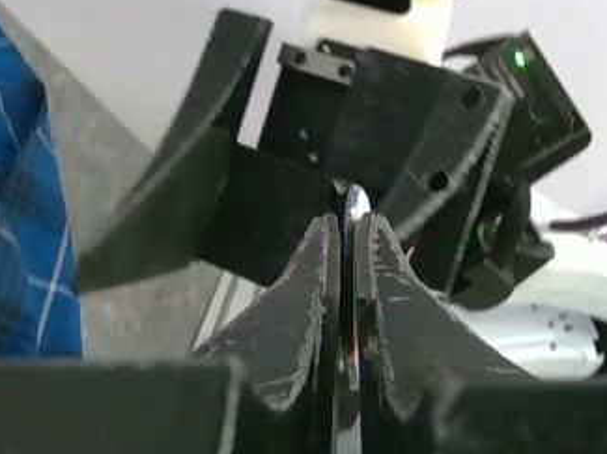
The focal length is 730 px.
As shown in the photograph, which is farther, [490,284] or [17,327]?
[17,327]

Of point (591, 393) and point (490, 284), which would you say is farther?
point (490, 284)

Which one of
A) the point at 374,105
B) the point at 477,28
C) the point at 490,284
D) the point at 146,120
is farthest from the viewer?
the point at 146,120

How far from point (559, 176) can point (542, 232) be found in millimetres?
337

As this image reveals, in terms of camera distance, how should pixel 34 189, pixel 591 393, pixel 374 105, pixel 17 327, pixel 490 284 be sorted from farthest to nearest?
1. pixel 34 189
2. pixel 17 327
3. pixel 490 284
4. pixel 374 105
5. pixel 591 393

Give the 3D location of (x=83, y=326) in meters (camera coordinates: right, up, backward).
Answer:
(-0.158, -0.070, -0.552)

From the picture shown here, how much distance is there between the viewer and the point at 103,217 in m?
0.634

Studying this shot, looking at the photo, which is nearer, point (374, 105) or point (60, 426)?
point (60, 426)

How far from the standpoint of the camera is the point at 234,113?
279mm

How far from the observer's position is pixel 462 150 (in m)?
0.240

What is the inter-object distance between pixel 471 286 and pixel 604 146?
41.0cm

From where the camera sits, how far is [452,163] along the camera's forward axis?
0.784 ft

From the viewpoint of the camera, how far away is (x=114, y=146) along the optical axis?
0.698m

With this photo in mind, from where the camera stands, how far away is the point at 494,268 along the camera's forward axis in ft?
1.274

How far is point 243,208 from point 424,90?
0.282ft

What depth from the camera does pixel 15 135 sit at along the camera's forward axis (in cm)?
59.4

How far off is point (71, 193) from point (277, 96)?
0.363 m

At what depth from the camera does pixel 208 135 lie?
0.267 metres

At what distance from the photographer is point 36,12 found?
0.712 m

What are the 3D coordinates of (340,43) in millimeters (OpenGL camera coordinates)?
(15, 74, -290)

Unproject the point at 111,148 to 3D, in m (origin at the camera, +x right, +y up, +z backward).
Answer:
(-0.179, 0.074, -0.694)

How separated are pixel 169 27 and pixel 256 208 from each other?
0.471 meters

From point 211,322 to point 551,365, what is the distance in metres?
0.294
